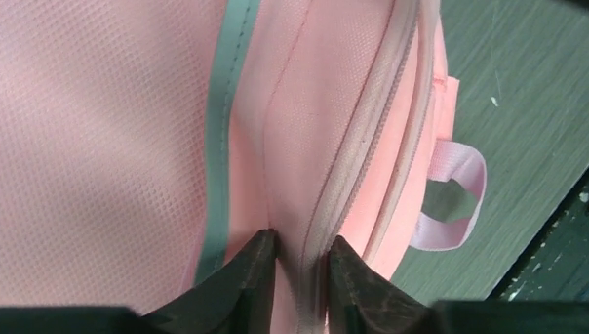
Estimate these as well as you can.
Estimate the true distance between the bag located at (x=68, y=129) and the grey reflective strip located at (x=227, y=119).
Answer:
6.1 cm
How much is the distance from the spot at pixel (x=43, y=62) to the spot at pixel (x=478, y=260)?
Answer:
29.9 cm
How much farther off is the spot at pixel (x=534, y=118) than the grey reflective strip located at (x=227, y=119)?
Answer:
13.5 cm
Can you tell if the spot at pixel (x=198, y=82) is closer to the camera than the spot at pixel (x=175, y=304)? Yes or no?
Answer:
no
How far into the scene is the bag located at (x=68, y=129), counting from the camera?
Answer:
16.6 cm
